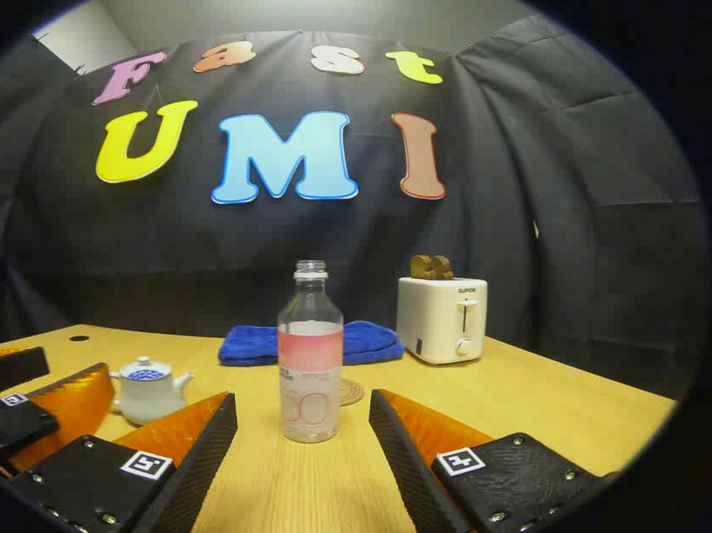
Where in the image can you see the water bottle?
[310,358]

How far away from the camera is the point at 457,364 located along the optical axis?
0.44 metres

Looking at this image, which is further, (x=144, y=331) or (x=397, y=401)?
(x=144, y=331)

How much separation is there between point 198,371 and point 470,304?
1.519 ft

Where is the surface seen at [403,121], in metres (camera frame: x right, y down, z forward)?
(0.170, -0.506, 0.729)

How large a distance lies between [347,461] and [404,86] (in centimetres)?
110.0

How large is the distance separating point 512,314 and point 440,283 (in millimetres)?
511

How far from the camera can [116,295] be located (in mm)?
501

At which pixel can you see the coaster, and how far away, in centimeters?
(350,391), 33.6 centimeters

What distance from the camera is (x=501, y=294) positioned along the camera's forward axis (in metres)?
0.75

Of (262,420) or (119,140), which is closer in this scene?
(262,420)

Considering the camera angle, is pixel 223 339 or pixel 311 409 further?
pixel 223 339

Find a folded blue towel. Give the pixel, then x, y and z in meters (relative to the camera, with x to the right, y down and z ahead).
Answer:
(367, 341), at (0.026, 0.155, 0.481)

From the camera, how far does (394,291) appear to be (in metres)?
0.67

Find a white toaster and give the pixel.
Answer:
[441,317]

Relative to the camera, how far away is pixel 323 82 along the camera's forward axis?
2.265ft

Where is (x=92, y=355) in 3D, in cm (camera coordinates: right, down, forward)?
(-49.8, 19.5, 30.7)

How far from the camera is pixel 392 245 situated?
0.68 metres

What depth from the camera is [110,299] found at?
19.52 inches

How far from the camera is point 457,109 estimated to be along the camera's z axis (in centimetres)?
78.2

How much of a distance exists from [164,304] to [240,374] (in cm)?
34.4
